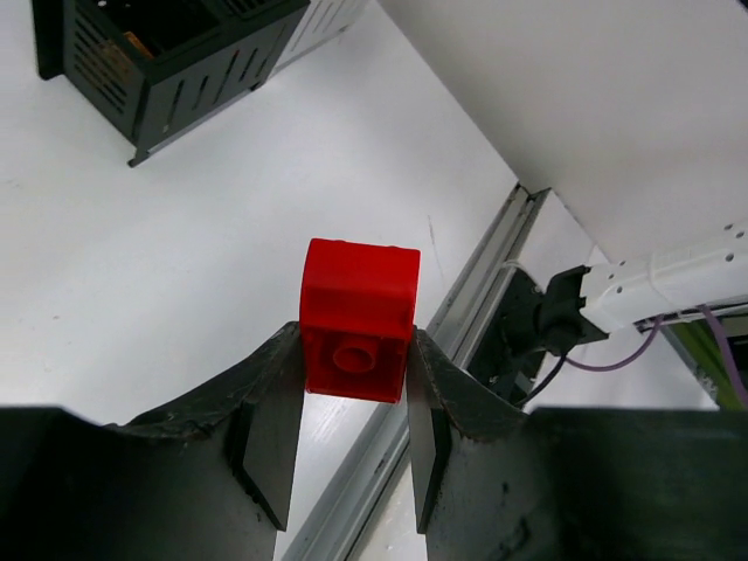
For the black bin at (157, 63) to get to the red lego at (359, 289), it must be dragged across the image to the right.
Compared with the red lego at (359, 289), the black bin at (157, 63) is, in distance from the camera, farther.
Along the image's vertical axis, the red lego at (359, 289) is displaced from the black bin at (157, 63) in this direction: down.
